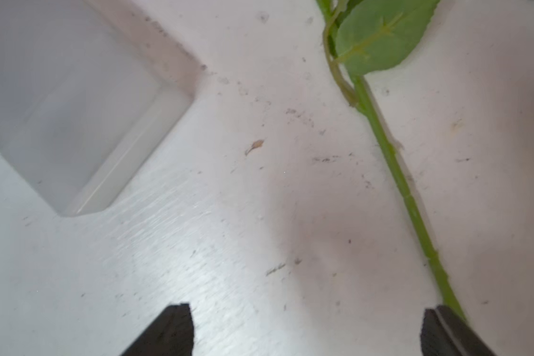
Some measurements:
Fingertips to the long stem at <365, 101>, what's the distance?
Options: 6.5 centimeters | 14.5 centimeters | 9.7 centimeters | 4.4 centimeters
Answer: 9.7 centimeters
